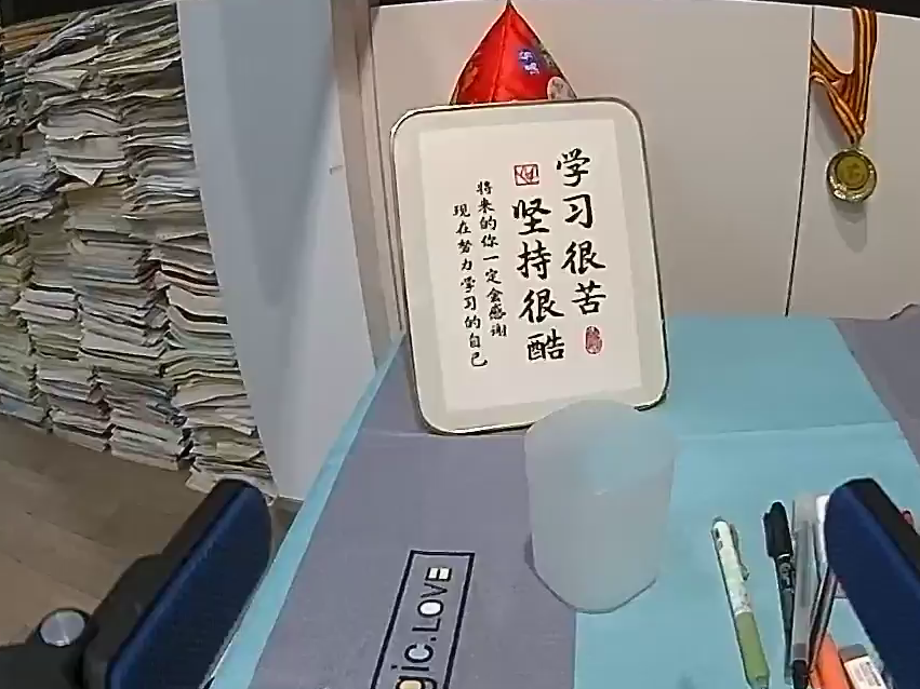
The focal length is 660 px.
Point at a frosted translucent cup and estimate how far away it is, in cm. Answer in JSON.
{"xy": [602, 504], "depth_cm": 29.7}
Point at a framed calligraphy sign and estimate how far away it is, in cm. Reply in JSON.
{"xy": [532, 261], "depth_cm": 48.2}
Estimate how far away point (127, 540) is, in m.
0.96
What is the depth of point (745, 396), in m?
0.51
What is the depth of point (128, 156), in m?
0.87
